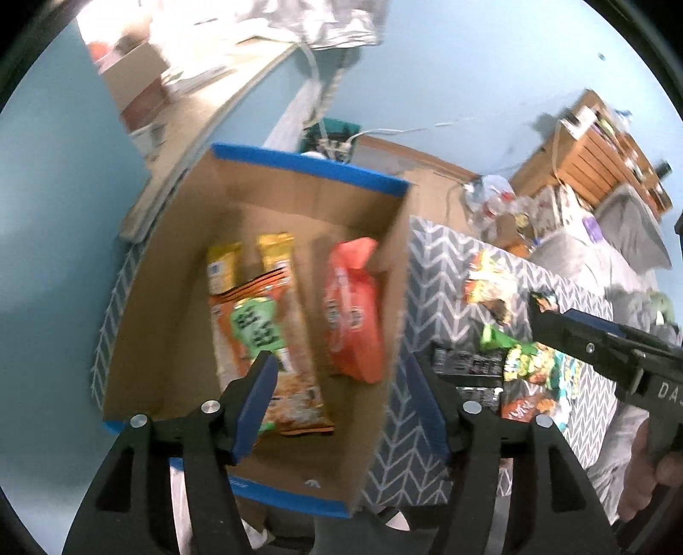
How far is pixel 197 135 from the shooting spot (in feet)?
1.054

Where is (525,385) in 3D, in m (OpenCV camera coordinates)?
(0.278, 0.148, 0.297)

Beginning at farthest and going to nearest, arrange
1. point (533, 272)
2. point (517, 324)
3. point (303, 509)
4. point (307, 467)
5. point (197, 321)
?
1. point (533, 272)
2. point (517, 324)
3. point (197, 321)
4. point (307, 467)
5. point (303, 509)

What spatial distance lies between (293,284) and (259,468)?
0.191m

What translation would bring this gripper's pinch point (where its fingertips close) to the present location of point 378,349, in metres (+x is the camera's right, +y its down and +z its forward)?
(0.032, 0.017, 0.078)

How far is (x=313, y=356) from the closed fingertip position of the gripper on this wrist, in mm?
156

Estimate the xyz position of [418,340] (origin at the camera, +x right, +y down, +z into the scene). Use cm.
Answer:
(9.7, 6.6, 30.2)

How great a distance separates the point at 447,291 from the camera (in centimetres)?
32.7

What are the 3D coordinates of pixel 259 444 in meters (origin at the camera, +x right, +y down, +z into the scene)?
(-0.086, 0.172, 0.237)

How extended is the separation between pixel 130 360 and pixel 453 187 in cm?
154.6

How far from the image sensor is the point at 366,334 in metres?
0.217

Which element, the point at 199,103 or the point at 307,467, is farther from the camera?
the point at 199,103

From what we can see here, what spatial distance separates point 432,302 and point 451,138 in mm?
1218

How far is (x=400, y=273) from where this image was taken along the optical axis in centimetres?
21.5

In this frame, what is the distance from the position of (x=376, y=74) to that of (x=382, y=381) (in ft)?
4.105

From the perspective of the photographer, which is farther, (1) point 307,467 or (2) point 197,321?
(2) point 197,321

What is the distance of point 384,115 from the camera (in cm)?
110.9

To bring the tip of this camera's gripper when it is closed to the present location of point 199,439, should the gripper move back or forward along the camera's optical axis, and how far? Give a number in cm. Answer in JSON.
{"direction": "back", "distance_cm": 7.3}

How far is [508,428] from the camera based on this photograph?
0.202 ft

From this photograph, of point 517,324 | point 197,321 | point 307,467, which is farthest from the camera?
point 517,324

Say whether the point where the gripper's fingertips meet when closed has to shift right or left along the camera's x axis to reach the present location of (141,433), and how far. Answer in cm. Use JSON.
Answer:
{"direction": "left", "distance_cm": 6.1}

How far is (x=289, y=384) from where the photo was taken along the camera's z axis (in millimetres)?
204

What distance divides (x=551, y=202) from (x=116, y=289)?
1519 mm

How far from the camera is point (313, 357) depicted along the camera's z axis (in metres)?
0.278

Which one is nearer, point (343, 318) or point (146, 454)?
point (146, 454)

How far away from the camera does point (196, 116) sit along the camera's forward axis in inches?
13.24

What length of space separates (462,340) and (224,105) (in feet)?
1.791
